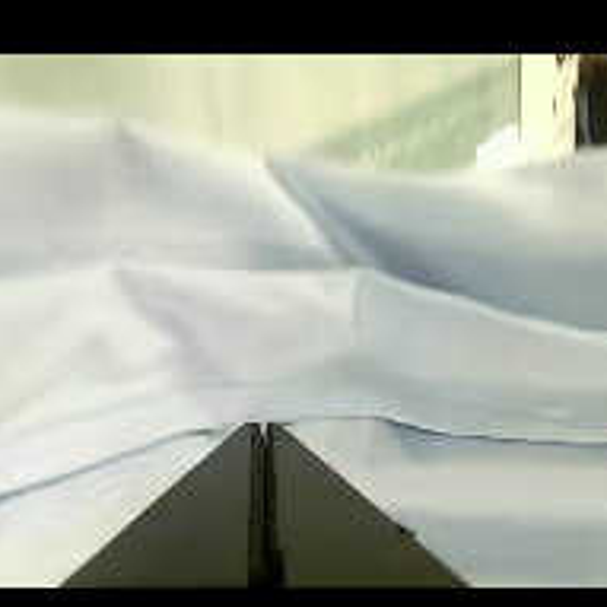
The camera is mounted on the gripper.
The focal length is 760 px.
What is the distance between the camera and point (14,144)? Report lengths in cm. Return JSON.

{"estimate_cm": 19.3}

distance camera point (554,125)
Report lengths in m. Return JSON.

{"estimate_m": 0.762}

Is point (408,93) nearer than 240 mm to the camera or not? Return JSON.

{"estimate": false}

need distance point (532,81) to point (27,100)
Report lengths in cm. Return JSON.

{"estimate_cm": 55.4}

